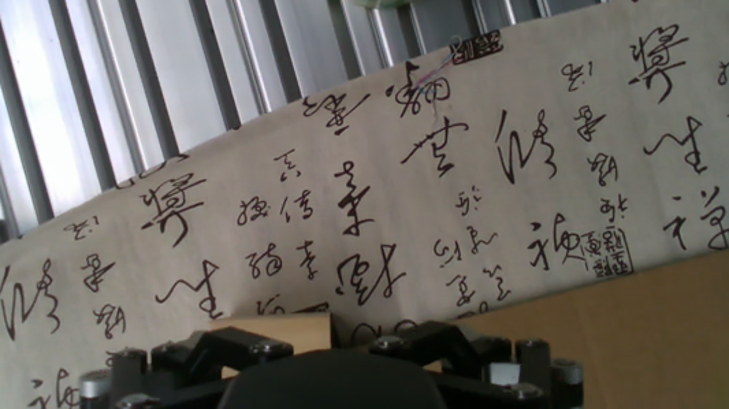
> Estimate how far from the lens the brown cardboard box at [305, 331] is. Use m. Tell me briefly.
The brown cardboard box at [305, 331] has a depth from the camera of 0.309 meters.
